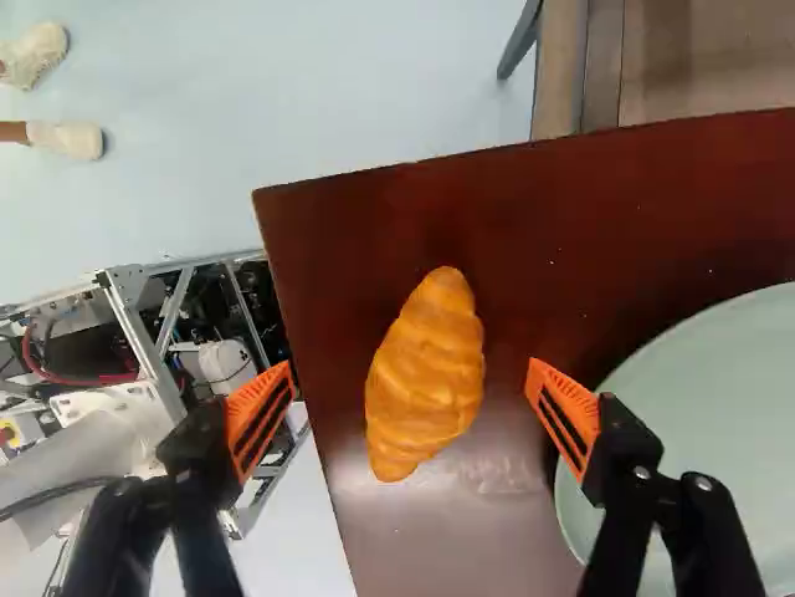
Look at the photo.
the croissant span - 11 cm
the croissant width across - 6 cm
the pale green plate range from camera - 17 cm
